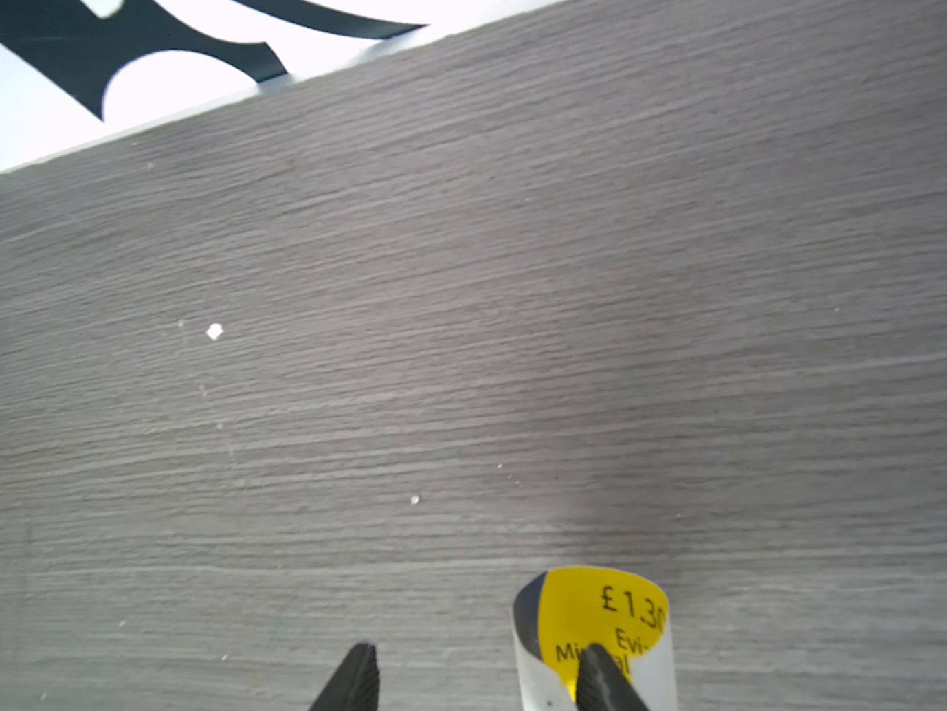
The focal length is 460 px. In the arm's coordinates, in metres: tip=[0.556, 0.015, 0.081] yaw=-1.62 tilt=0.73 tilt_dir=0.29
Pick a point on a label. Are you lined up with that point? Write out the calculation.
Label: at (600, 629)
Spot straight below the gripper: (540, 607)
Gap right in the image ≈ 0.023 m
Gap up in the image ≈ 0.006 m, after correcting for the viewing angle (in raw pixels, the point is below the landing spot)
Image right, in the arm's axes = (cos(yaw), sin(yaw)) = (cos(-1.62), sin(-1.62)) = (-0.049, -0.999)
Image up, in the arm's axes = (-sin(yaw), cos(yaw)) = (0.999, -0.049)
Move = gap right × image right + gap up × image up = 0.023 × (-0.049, -0.999) + 0.006 × (0.999, -0.049) = (0.005, -0.023) m
New position = tip + move = (0.556, 0.015) + (0.005, -0.023) = (0.561, -0.008) m
Distance to move = √(0.005² + (-0.023)²) = 0.024 m
Lined up (within 0.02 m)? 0.024 ≥ 0.02, so no
